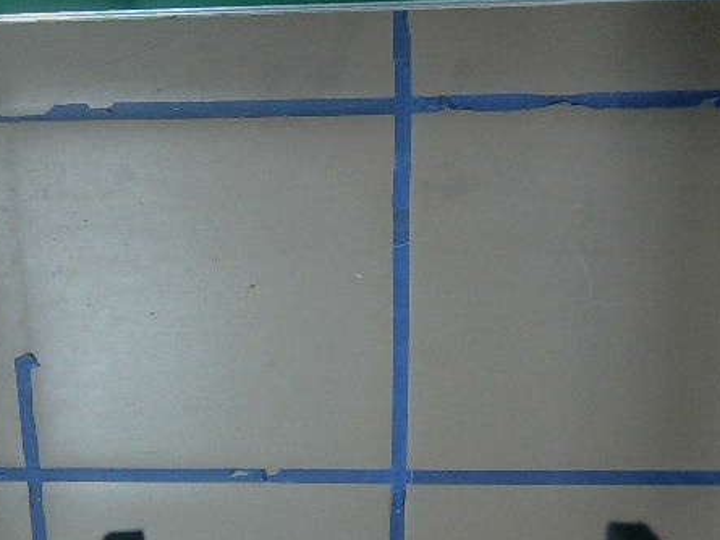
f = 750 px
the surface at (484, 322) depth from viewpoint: 47.7 cm.
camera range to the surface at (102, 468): 49.5 cm.
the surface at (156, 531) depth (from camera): 50.4 cm.
